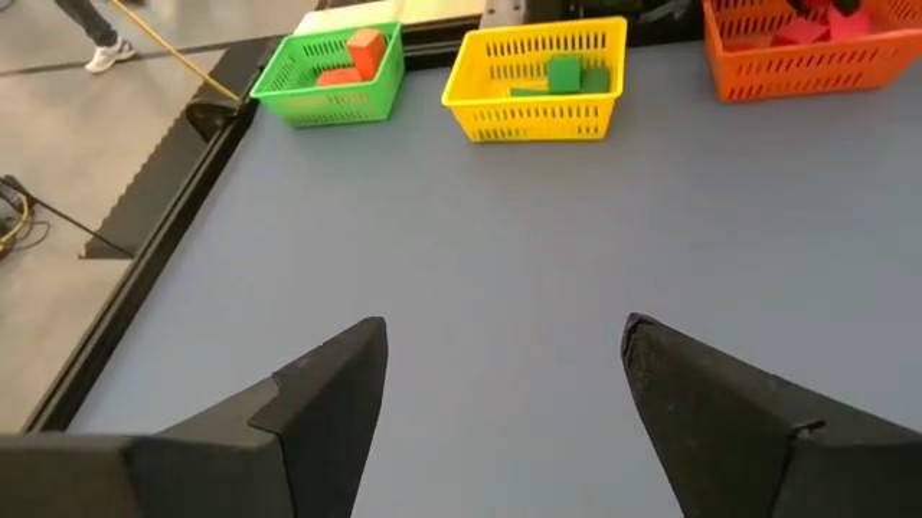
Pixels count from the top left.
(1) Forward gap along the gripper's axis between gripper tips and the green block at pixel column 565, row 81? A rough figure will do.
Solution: 38cm
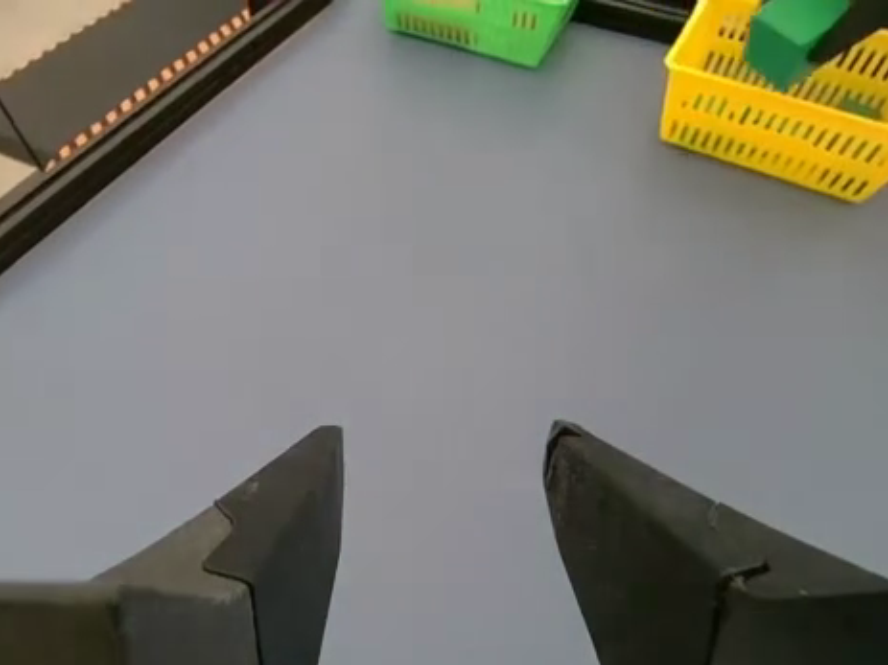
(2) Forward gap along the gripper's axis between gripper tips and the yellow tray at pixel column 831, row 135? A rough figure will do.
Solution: 27cm
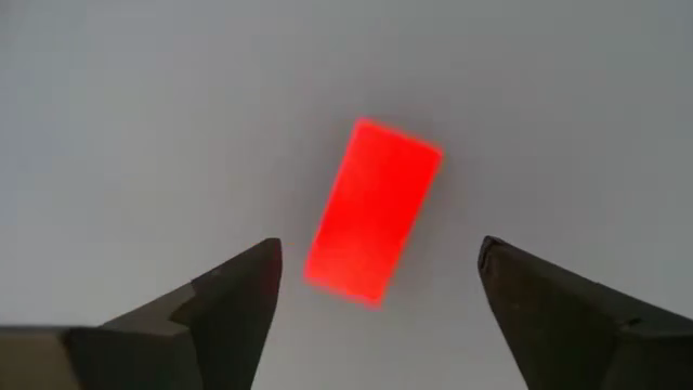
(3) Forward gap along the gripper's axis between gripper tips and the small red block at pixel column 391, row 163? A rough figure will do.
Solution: 1cm
